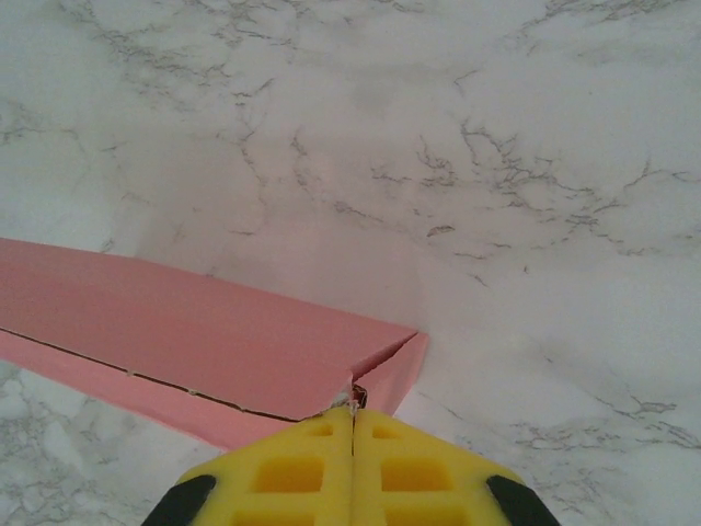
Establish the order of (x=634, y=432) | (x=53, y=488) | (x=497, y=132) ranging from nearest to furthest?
1. (x=634, y=432)
2. (x=497, y=132)
3. (x=53, y=488)

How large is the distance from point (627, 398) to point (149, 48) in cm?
37.0

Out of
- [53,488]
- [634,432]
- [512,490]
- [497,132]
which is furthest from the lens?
[53,488]

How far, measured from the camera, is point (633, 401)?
0.201m

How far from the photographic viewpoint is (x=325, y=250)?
0.830 feet

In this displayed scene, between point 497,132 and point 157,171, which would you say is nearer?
point 497,132

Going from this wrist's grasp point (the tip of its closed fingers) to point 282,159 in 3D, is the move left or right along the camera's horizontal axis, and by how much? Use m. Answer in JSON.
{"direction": "left", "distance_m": 0.043}

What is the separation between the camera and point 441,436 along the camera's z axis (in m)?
0.222

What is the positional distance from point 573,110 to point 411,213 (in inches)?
3.95

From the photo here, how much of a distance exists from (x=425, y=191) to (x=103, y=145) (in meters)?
0.236

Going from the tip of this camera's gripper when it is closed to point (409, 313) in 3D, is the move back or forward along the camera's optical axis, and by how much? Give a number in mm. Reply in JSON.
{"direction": "forward", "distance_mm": 142}

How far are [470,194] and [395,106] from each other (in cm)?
6.9

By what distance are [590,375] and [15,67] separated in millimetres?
463

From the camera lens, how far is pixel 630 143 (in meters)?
0.216

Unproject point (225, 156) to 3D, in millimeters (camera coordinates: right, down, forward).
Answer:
(-82, -72, 281)

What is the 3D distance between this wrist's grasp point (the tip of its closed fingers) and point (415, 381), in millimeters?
143

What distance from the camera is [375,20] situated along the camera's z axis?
0.867ft

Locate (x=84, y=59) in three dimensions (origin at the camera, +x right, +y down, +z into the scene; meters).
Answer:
(-0.203, -0.158, 0.326)

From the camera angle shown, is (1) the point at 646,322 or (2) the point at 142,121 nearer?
(1) the point at 646,322

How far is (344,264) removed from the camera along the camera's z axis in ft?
0.816

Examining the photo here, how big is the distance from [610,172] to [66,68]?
1.263 feet

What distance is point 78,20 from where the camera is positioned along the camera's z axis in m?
0.334

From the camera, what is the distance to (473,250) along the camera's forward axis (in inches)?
9.07

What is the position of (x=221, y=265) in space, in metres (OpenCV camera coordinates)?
(-0.081, -0.001, 0.270)

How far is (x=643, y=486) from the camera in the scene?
196 millimetres

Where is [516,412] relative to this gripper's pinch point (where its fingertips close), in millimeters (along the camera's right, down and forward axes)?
(82, 37, 121)

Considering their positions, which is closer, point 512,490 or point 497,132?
point 512,490
